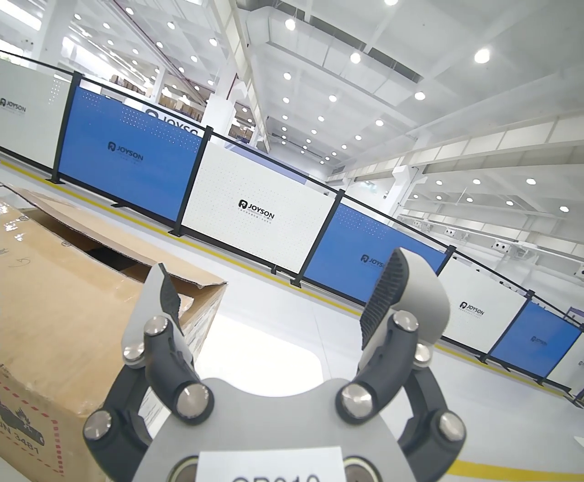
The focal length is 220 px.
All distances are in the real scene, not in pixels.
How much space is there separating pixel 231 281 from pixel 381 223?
5.462 ft

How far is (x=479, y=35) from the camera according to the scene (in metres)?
3.943

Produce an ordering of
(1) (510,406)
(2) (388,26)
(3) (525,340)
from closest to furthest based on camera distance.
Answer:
(1) (510,406) → (3) (525,340) → (2) (388,26)

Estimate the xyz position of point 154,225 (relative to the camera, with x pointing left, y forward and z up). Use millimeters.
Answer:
(1398, 2295, 154)

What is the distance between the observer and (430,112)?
20.764 feet

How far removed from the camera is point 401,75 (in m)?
5.658

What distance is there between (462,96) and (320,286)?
22.124ft

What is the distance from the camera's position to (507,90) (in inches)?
183.15

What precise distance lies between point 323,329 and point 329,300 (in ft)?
2.027

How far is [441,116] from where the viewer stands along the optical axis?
6292mm

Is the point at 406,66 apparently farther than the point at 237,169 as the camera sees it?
Yes

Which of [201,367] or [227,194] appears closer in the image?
[201,367]

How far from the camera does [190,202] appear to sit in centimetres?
237.0

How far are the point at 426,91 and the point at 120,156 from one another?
7.412m

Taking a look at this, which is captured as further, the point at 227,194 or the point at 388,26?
the point at 388,26

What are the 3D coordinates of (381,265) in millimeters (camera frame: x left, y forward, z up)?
(-1063, 2502, -298)

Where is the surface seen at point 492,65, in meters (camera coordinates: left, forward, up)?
(-4.621, 4.385, 3.955)

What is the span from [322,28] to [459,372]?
7643 millimetres

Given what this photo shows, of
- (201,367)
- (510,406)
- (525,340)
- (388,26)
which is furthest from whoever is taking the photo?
(388,26)

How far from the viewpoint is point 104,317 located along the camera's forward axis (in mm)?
187

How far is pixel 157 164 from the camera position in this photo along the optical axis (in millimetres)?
2224

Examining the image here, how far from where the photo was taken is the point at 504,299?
8.462 feet

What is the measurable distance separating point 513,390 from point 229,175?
3.781m
